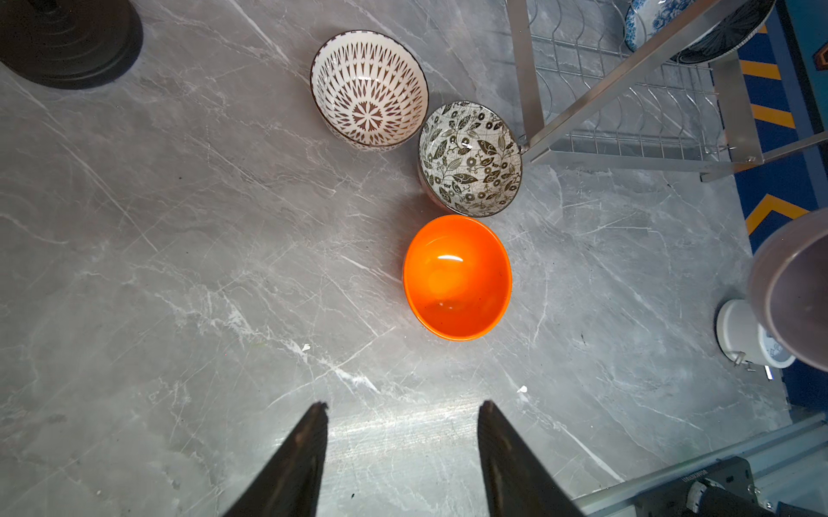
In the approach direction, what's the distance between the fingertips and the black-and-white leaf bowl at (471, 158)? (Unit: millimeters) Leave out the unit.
292
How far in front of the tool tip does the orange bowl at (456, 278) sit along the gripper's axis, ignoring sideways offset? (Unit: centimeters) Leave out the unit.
20.6
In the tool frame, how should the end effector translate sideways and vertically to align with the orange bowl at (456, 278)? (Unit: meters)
right by 0.055, then down by 0.075
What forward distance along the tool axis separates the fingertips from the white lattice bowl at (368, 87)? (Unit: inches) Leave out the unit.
11.8
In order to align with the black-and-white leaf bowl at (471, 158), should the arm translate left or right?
right
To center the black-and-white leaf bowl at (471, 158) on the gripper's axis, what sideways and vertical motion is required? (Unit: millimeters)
right by 79, then up by 28
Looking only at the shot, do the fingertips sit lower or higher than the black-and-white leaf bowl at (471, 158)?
lower
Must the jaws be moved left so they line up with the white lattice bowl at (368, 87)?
yes
